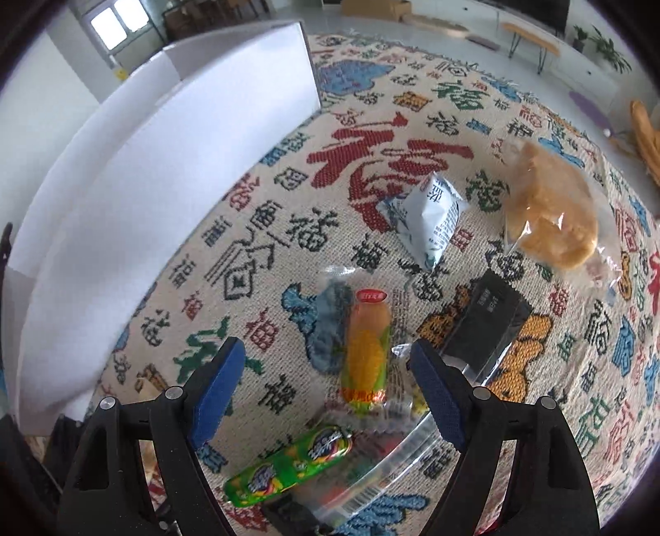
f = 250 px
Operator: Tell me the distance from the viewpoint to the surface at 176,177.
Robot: Depth: 14.9 centimetres.
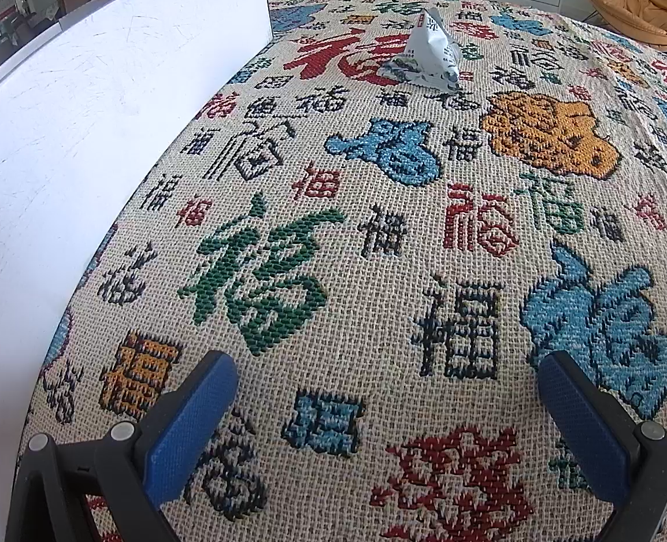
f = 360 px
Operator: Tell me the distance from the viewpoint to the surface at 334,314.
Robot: Depth: 12.4 centimetres.
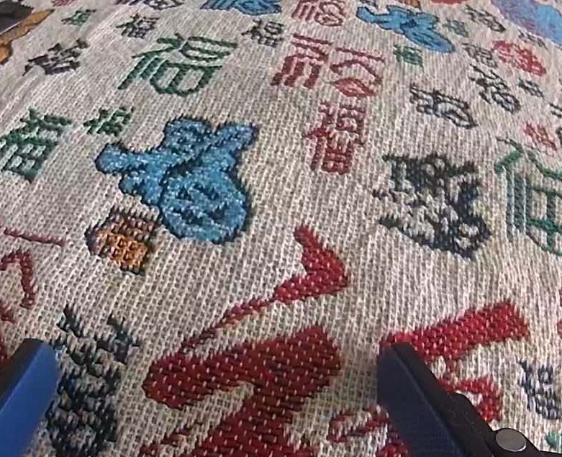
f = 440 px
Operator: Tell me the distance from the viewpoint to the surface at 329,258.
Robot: Depth: 13.9 centimetres.
